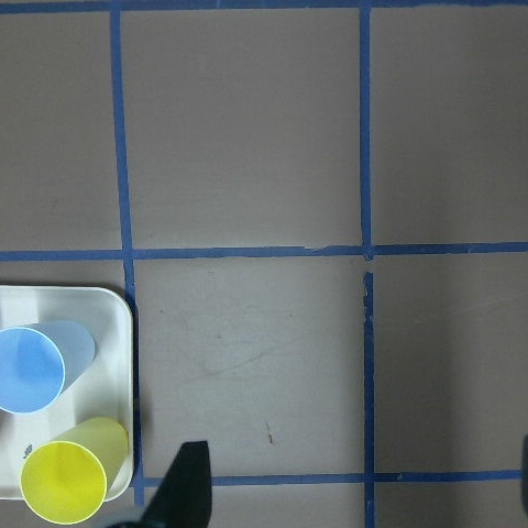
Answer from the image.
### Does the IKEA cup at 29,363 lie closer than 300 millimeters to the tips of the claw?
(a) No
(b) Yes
a

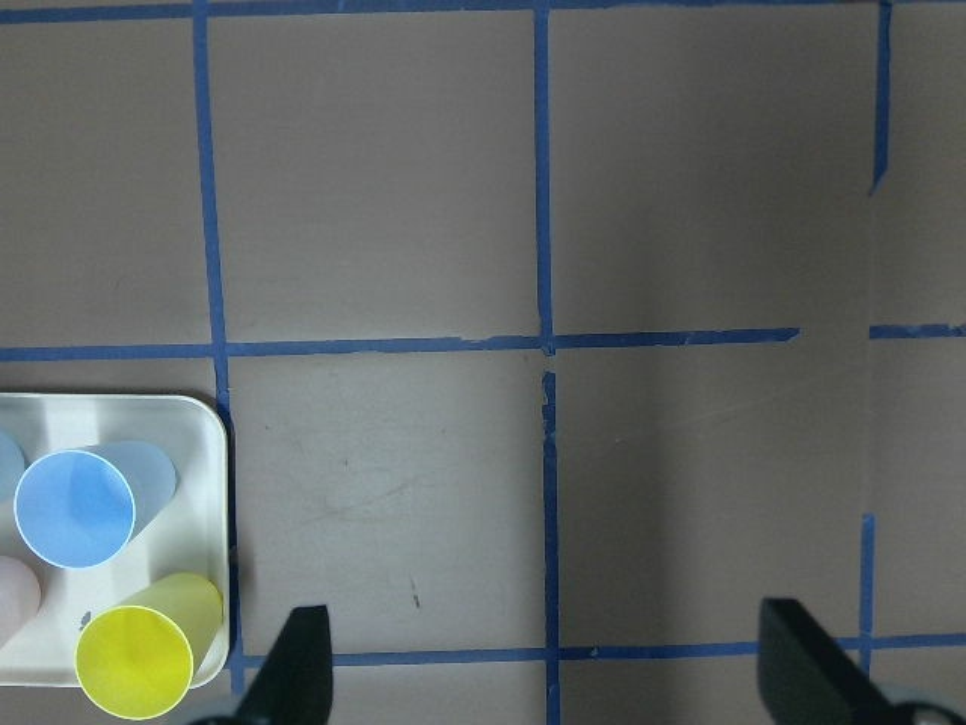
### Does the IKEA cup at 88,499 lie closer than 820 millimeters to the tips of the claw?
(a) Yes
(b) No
a

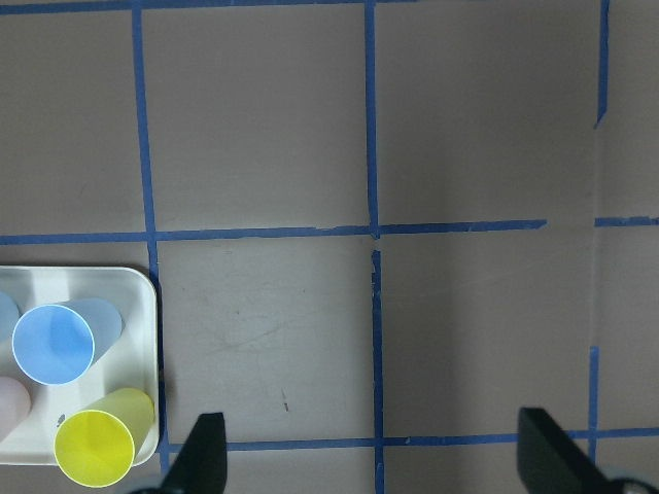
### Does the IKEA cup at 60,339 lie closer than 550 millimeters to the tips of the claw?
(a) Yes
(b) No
a

